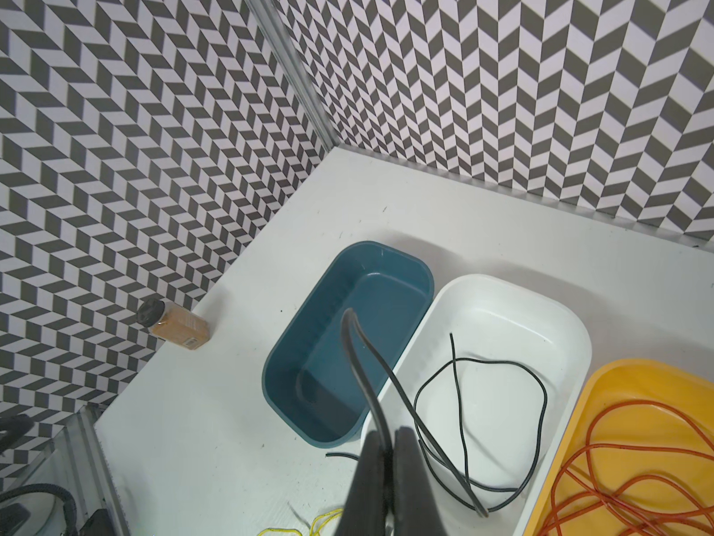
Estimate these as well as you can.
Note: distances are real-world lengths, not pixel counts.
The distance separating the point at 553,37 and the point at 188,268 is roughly 69 cm.
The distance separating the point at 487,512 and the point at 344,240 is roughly 42 cm.
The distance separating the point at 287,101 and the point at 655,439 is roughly 77 cm.
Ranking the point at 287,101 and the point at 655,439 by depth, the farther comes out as the point at 287,101.
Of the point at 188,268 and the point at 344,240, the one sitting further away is the point at 188,268.
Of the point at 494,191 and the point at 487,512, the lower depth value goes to the point at 487,512.
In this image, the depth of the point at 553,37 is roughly 31 cm.
